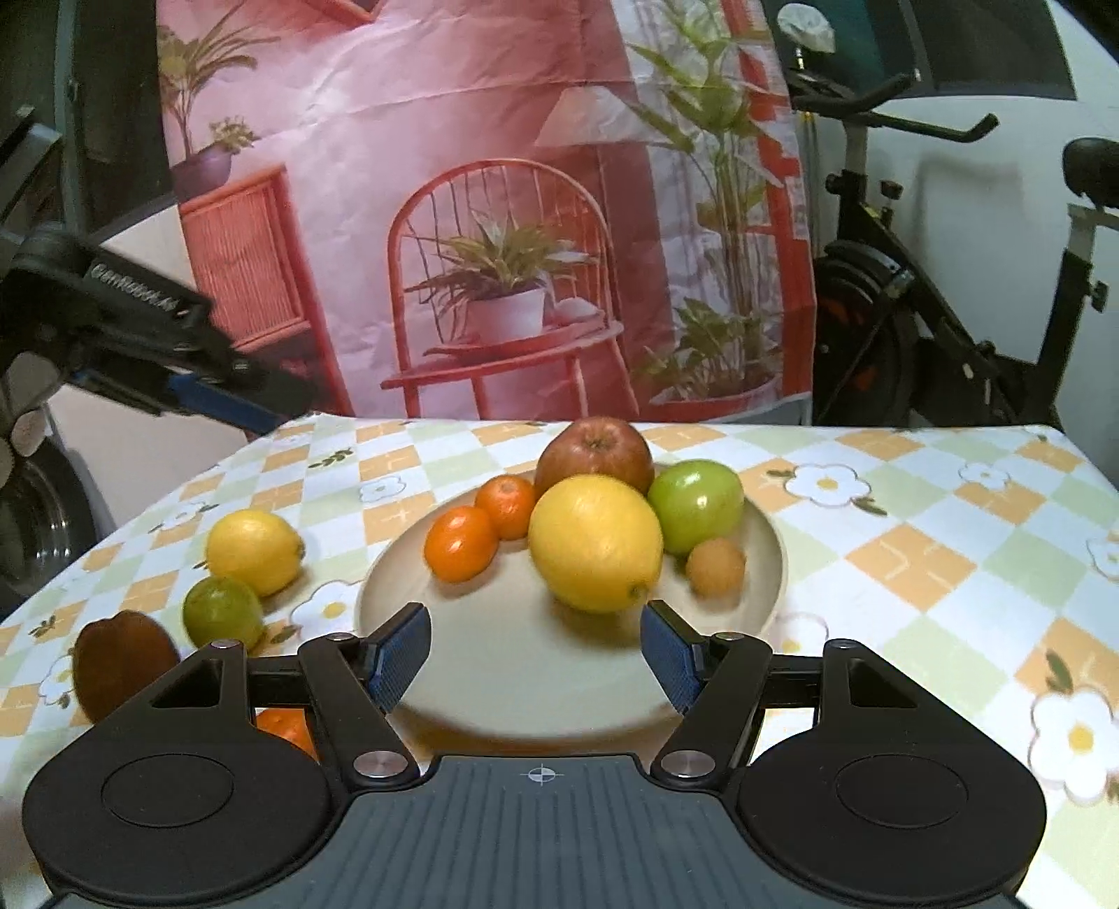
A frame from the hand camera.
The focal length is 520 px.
1. Find the distance between the plate near column 522, row 667 and the camera.
A: 34 cm
B: 21 cm
C: 55 cm
D: 89 cm
B
2. Find the distance between the yellow fruit near column 596, row 544 and the camera.
A: 29 cm
B: 20 cm
B
3. Find the distance between the brownish-red fruit near column 608, row 446 and the camera.
A: 6 cm
B: 3 cm
C: 13 cm
D: 26 cm
D
4. Find the distance between the orange near column 460, row 544 and the camera.
A: 5 cm
B: 12 cm
C: 26 cm
C
5. In the real world, how wide is the yellow fruit near column 596, row 544?
A: 3 cm
B: 5 cm
B
6. the orange near column 460, row 544 broader than 5.7 cm
A: No
B: Yes
A
